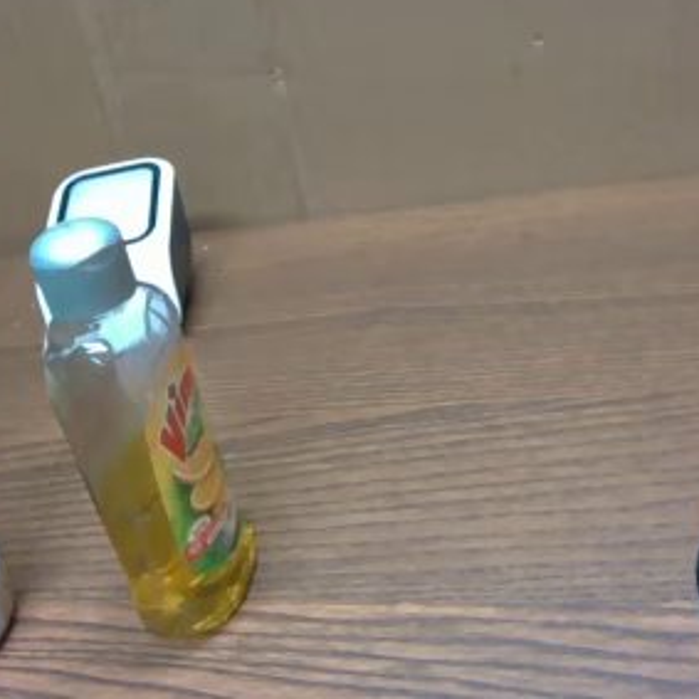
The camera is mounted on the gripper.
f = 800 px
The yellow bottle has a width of 0.046 meters.
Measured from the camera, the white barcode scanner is 0.544 meters away.
